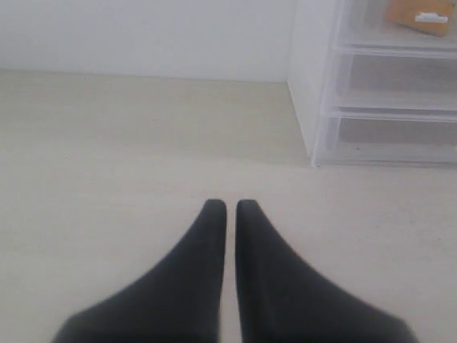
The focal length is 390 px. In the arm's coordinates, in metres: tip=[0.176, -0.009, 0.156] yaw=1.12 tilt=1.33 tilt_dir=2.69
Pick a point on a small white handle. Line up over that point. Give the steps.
Small white handle: pixel (425, 17)
Spot straight below the gripper: below the picture
Error right in the picture ≈ 0.186 m
Error up in the picture ≈ 0.312 m
Picture right, in the arm's axes = (cos(yaw), sin(yaw)) = (cos(1.12), sin(1.12)) = (0.436, 0.900)
Picture up, in the arm's axes = (-sin(yaw), cos(yaw)) = (-0.900, 0.436)
Move = error right × picture right + error up × picture up = 0.186 × (0.436, 0.900) + 0.312 × (-0.900, 0.436) = (-0.200, 0.303) m
New position = tip + move = (0.176, -0.009) + (-0.200, 0.303) = (-0.024, 0.294) m
Length of the move = √((-0.200)² + 0.303²) = 0.363 m
Lined up before the move (within 0.02 m)? 0.363 ≥ 0.02, so no
